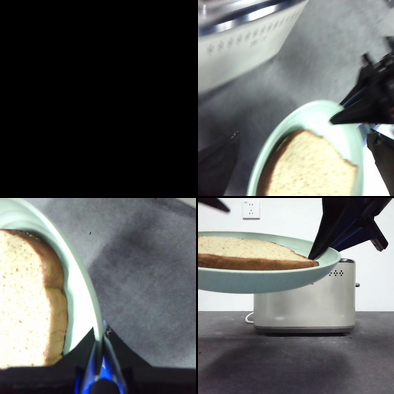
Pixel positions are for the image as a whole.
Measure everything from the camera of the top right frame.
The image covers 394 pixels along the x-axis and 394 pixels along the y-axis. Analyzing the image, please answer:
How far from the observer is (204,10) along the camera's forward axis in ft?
0.710

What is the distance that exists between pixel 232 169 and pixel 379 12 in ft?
2.745

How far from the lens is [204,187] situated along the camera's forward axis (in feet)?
0.297

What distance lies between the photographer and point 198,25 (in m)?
0.209

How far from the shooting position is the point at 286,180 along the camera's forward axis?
175 mm

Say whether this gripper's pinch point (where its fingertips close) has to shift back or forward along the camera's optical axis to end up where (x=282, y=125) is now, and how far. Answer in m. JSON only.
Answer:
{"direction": "forward", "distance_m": 0.048}

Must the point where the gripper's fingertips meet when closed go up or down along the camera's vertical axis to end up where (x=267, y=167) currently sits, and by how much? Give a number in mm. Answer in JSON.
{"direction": "down", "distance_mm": 39}

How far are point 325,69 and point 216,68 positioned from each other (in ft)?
1.001

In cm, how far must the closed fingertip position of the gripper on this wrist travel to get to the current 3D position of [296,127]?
7.2

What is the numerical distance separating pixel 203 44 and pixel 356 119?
0.652 ft

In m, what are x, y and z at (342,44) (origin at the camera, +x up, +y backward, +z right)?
(0.170, -0.581, 0.148)

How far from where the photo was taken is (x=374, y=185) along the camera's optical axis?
1.415 feet

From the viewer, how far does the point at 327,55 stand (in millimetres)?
534

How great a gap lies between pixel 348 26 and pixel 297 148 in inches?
21.88

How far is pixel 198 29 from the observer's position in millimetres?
208

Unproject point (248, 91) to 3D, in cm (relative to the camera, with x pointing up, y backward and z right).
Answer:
(1.4, -39.5, -9.9)

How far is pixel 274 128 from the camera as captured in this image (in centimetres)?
38.7

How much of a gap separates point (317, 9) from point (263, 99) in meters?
0.372

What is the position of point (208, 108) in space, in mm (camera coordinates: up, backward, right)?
(-20, -356, -162)

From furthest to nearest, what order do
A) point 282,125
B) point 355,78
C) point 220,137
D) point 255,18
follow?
point 355,78, point 220,137, point 255,18, point 282,125

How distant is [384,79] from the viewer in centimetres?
20.0

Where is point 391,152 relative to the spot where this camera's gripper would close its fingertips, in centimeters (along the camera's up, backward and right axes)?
(-0.3, 3.2, 4.6)

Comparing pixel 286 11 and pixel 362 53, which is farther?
pixel 362 53

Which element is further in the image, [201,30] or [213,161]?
[201,30]

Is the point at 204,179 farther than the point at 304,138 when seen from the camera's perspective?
No

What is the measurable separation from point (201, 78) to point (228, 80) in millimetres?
75

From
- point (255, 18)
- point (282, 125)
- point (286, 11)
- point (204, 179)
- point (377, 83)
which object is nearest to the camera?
point (204, 179)
